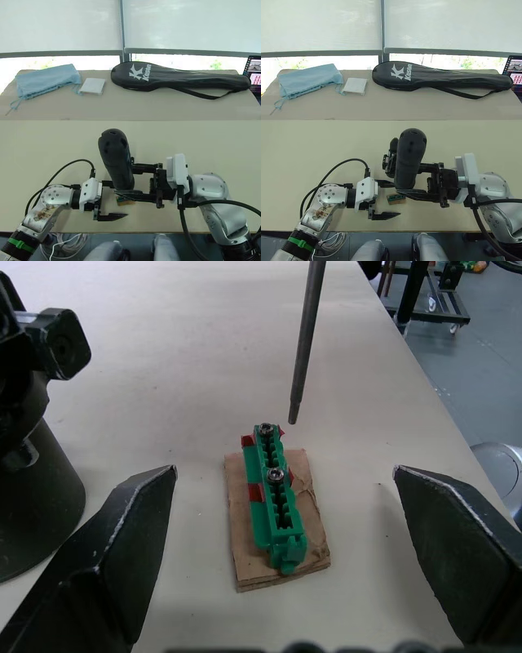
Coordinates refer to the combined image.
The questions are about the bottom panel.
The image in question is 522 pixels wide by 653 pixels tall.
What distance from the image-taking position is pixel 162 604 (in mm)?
85

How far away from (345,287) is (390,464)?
0.200 metres

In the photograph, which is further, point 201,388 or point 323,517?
point 201,388

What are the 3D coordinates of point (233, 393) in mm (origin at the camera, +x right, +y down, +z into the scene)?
(-12, -29, 154)

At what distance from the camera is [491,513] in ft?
0.219

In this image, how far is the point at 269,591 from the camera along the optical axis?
0.088 metres

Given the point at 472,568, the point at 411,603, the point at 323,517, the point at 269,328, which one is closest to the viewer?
the point at 472,568

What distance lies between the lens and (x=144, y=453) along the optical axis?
0.125 meters

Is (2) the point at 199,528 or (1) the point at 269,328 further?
(1) the point at 269,328

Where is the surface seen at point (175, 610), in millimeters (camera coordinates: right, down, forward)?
(-22, 41, 83)

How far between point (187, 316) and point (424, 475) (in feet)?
0.610

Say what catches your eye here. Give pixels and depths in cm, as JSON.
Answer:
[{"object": "small green-and-brown block", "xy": [275, 505], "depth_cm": 9.0}]

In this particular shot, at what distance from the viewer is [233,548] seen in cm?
9.4

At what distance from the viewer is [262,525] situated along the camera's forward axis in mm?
92

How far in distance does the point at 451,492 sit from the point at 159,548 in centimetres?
7.5

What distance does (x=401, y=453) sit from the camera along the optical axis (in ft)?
0.410

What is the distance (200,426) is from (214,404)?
16 mm

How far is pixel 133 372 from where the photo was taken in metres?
0.167
